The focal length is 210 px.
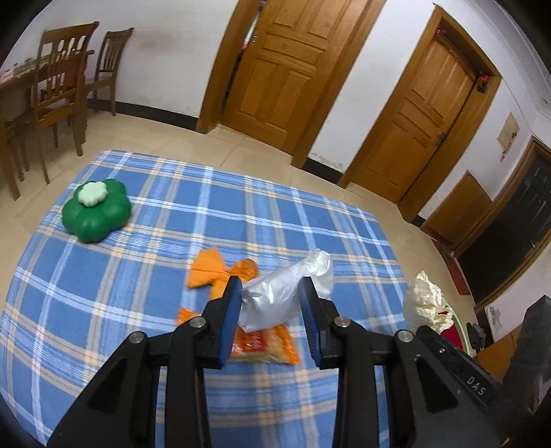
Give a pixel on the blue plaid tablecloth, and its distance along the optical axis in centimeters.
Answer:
[138, 276], 17.4 centimeters

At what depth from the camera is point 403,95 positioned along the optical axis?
1207 mm

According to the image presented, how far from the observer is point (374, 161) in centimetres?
183.4

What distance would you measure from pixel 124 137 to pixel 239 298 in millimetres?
1803

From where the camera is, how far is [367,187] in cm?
204.5

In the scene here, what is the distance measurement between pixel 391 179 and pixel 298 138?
1.07 metres

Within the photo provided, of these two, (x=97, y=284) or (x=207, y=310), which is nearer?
(x=207, y=310)

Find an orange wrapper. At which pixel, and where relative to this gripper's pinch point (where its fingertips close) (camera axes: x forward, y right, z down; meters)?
(210, 269), offset (0.066, -0.060, 0.005)

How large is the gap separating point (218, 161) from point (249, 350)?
1.45 metres

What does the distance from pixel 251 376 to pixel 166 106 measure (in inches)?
80.23

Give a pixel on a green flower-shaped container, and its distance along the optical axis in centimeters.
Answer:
[96, 210], 17.1 centimeters

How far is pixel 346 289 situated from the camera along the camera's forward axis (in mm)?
258

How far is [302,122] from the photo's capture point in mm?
1683

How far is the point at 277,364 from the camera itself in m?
0.17

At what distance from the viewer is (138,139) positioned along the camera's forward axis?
1.31 metres

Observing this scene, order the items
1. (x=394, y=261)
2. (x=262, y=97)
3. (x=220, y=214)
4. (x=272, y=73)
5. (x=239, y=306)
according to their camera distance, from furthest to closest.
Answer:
1. (x=262, y=97)
2. (x=272, y=73)
3. (x=394, y=261)
4. (x=220, y=214)
5. (x=239, y=306)

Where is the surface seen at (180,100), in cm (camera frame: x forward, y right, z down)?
(146.1, -79.5, -109.6)

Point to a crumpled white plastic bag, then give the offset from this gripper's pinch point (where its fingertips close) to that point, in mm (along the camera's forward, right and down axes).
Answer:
(286,293), offset (-11, 8, 3)

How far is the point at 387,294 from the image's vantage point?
276 mm

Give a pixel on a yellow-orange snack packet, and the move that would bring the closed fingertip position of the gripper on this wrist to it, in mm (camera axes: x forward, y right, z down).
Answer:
[265, 345], offset (26, -6, 62)

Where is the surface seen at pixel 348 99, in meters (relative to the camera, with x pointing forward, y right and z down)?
(1.314, 0.572, -0.968)

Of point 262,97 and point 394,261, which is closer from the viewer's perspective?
point 394,261
